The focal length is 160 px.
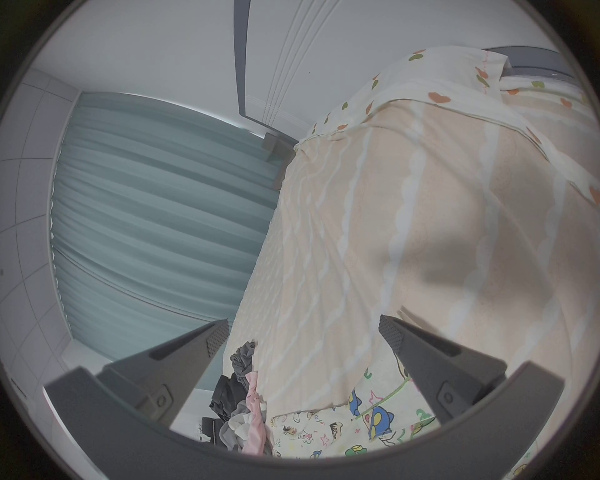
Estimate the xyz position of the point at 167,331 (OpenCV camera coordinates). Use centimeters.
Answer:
(-139.2, 96.6, 126.0)

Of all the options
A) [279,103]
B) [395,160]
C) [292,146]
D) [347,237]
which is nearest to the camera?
[395,160]

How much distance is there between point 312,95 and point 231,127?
2.991 feet

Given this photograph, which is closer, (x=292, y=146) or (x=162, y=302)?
(x=292, y=146)

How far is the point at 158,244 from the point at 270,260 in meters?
1.083

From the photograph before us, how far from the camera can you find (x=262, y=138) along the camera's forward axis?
114.2cm

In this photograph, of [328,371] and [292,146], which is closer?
[328,371]

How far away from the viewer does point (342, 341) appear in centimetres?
21.8

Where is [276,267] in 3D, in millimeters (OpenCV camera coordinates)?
(-92, 110, 643)

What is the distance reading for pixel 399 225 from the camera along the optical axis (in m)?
0.141

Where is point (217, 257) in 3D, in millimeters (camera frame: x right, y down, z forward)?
(-697, 144, 1268)

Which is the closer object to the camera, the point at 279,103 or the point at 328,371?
the point at 328,371

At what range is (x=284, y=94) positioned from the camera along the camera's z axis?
19.14 inches

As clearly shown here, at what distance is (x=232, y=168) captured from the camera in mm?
1179

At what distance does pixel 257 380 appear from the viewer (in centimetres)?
47.1

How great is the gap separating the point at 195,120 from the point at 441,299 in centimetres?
159.9

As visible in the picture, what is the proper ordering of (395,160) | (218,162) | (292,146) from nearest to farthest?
(395,160)
(292,146)
(218,162)

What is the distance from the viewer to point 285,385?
0.318 metres

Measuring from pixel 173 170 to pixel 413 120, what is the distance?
145.6 centimetres

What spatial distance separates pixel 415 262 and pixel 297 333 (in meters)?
0.327

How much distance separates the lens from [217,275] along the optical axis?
4.291 ft

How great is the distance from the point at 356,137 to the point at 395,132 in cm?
8.4

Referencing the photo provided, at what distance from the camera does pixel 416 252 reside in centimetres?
12.8
